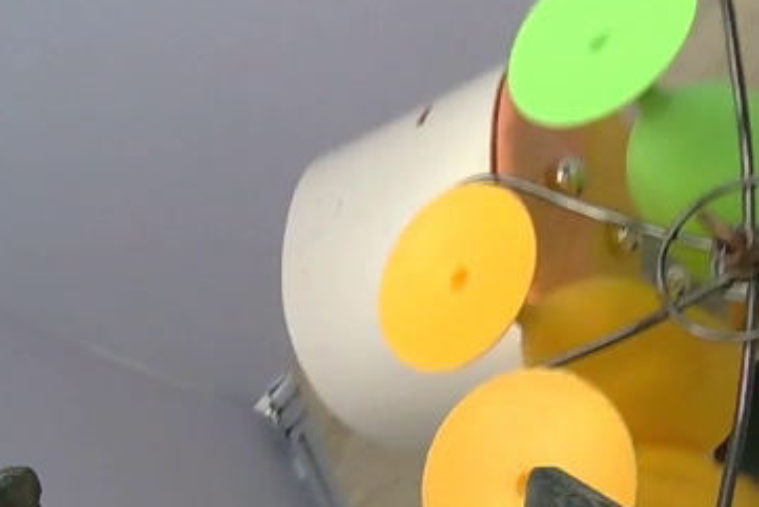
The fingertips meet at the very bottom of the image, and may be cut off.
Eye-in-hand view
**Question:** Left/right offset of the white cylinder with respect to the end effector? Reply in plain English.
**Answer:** 3.2 cm to the right, approximately.

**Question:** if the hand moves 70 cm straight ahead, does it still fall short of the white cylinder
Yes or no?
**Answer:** No

